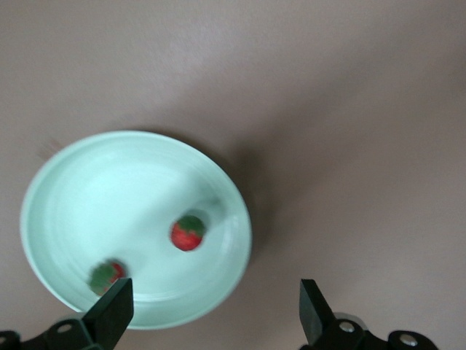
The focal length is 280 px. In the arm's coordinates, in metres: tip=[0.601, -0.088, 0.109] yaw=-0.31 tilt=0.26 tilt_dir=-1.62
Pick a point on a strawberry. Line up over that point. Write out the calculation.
Strawberry: pixel (188, 230)
Going straight down, the gripper lands at: (216, 206)
Error right in the picture ≈ -0.025 m
Error up in the picture ≈ -0.012 m
Picture right, in the arm's axes = (cos(yaw), sin(yaw)) = (cos(-0.31), sin(-0.31)) = (0.952, -0.305)
Picture up, in the arm's axes = (-sin(yaw), cos(yaw)) = (0.305, 0.952)
Move = error right × picture right + error up × picture up = -0.025 × (0.952, -0.305) + (-0.012) × (0.305, 0.952) = (-0.027, -0.004) m
New position = tip + move = (0.601, -0.088) + (-0.027, -0.004) = (0.574, -0.092) m
Length of the move = √((-0.027)² + (-0.004)²) = 0.027 m
Lined up before moving (within 0.02 m)? 0.027 ≥ 0.02, so no
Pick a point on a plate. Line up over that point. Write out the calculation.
Plate: pixel (105, 200)
Going straight down, the gripper lands at: (216, 206)
Error right in the picture ≈ -0.101 m
Error up in the picture ≈ 0.011 m
Picture right, in the arm's axes = (cos(yaw), sin(yaw)) = (cos(-0.31), sin(-0.31)) = (0.952, -0.305)
Picture up, in the arm's axes = (-sin(yaw), cos(yaw)) = (0.305, 0.952)
Move = error right × picture right + error up × picture up = -0.101 × (0.952, -0.305) + 0.011 × (0.305, 0.952) = (-0.093, 0.041) m
New position = tip + move = (0.601, -0.088) + (-0.093, 0.041) = (0.508, -0.047) m
Length of the move = √((-0.093)² + 0.041²) = 0.102 m
Lined up before moving (within 0.02 m)? 0.102 ≥ 0.02, so no
